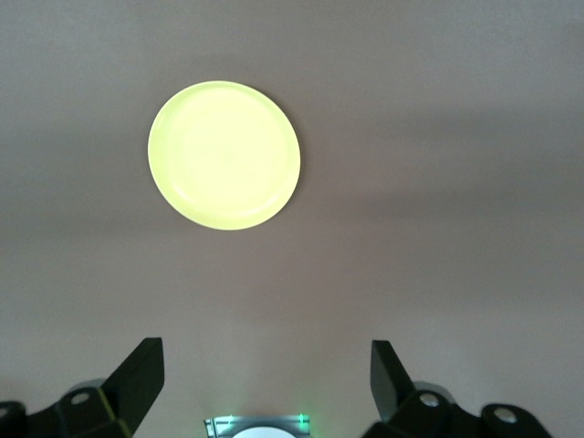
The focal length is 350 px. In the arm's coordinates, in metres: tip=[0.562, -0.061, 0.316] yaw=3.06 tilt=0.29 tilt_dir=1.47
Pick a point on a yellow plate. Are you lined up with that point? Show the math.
Yellow plate: at (224, 151)
Going straight down, the gripper lands at: (283, 171)
Offset right in the picture ≈ -0.073 m
Offset up in the picture ≈ 0.027 m
Picture right, in the arm's axes = (cos(yaw), sin(yaw)) = (cos(3.06), sin(3.06)) = (-0.997, 0.082)
Picture up, in the arm's axes = (-sin(yaw), cos(yaw)) = (-0.082, -0.997)
Move = offset right × picture right + offset up × picture up = -0.073 × (-0.997, 0.082) + 0.027 × (-0.082, -0.997) = (0.071, -0.033) m
Target = tip + move = (0.562, -0.061) + (0.071, -0.033) = (0.633, -0.094) m
Length of the move = √(0.071² + (-0.033)²) = 0.078 m
Lined up (within 0.02 m)? 0.078 ≥ 0.02, so no
